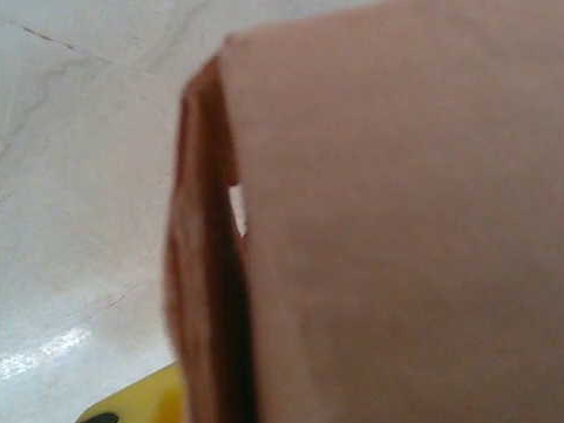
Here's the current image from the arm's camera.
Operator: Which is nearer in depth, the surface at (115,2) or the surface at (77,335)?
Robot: the surface at (115,2)
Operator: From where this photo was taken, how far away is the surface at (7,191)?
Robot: approximately 16.9 cm
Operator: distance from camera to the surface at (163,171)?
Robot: approximately 20.0 cm
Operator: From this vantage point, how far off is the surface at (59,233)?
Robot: approximately 18.4 cm
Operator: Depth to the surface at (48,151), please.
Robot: approximately 17.2 cm
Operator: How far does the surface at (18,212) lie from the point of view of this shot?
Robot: approximately 17.3 cm
